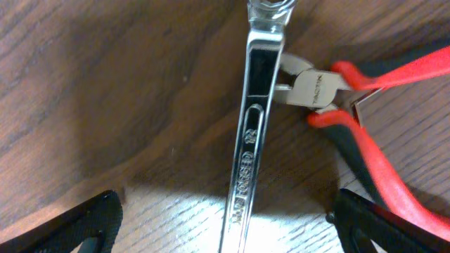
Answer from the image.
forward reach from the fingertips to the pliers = 13 mm
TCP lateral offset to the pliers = 73 mm right
